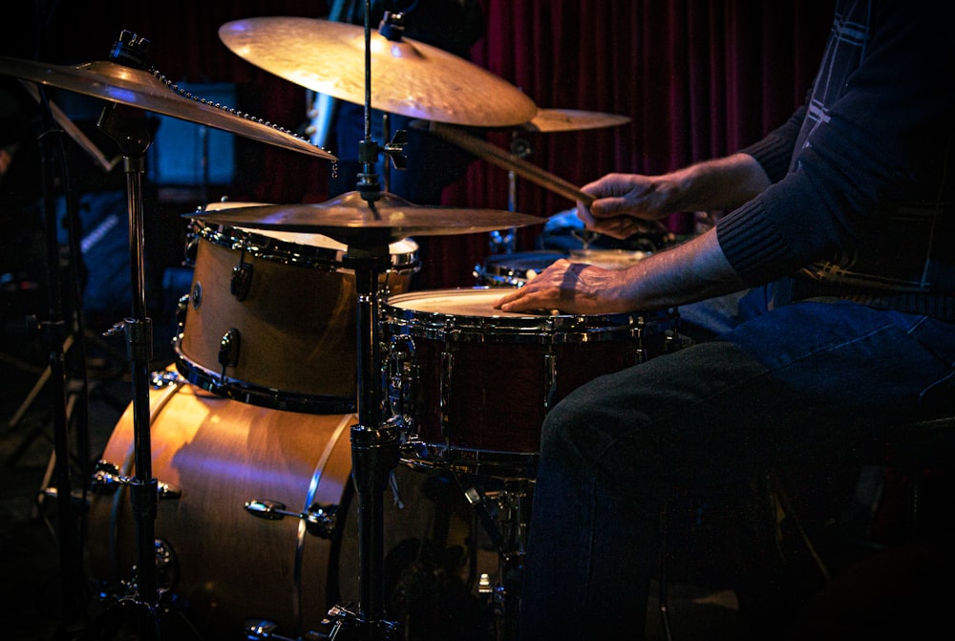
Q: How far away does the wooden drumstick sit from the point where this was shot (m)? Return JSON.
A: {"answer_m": 1.78}
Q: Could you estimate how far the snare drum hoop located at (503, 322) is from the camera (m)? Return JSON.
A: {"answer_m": 1.70}
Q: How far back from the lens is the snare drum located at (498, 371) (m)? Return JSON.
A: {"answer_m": 1.72}
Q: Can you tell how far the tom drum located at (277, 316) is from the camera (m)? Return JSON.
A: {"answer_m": 1.91}
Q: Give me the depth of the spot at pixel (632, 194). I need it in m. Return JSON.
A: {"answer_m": 1.93}
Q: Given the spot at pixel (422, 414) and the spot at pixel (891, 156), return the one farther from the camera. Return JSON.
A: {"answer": "spot at pixel (422, 414)"}
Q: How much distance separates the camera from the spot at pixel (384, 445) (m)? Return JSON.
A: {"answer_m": 1.63}
